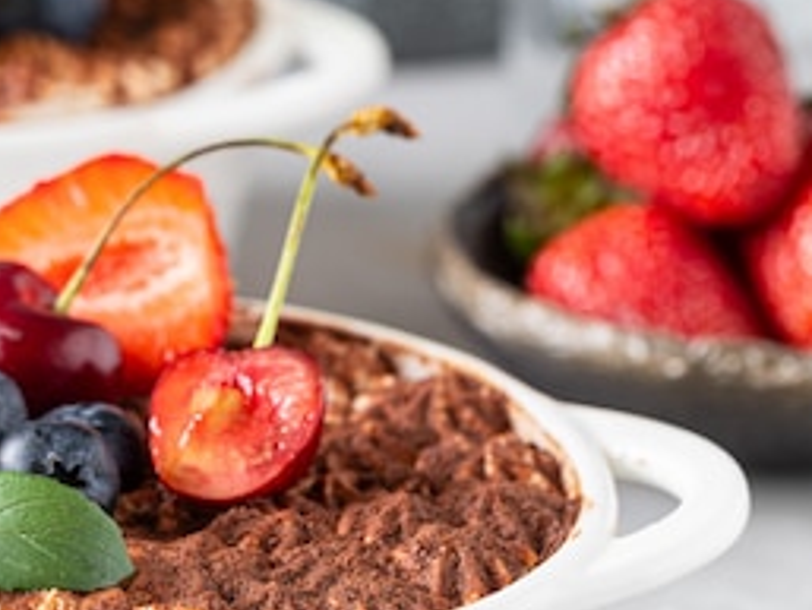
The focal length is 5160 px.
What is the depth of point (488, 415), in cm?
62.6
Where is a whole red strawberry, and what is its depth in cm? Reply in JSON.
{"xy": [690, 105], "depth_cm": 71.0}
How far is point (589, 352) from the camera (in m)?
0.706
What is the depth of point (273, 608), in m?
0.570
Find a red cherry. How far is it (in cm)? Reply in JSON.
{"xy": [23, 336], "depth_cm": 60.4}
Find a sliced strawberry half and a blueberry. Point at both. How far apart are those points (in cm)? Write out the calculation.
Sliced strawberry half: at (124, 279), depth: about 62.7 cm
Blueberry: at (64, 456), depth: about 58.6 cm
Difference across the image: about 2.0 cm
Depth difference = 62.7 - 58.6 = 4.1 cm
Distance = sqrt(difference across the image^2 + depth difference^2) = sqrt(2.0^2 + 4.1^2) = 4.6 cm
